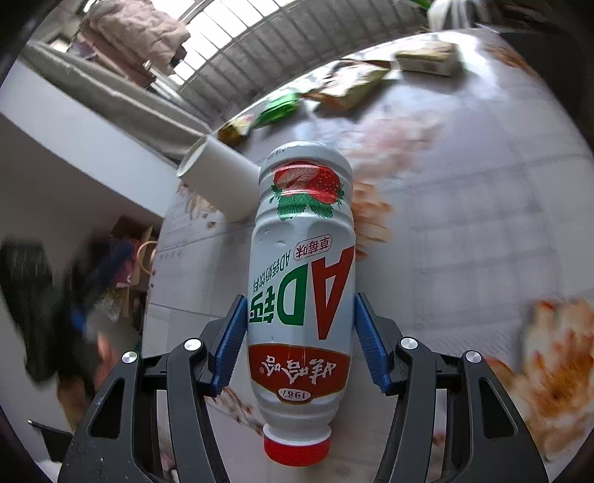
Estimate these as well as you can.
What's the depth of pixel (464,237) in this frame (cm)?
11.6cm
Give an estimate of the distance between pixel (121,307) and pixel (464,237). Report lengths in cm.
125.7cm
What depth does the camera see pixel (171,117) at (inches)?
38.0in
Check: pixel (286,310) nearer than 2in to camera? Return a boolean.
false
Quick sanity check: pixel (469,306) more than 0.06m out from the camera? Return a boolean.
true
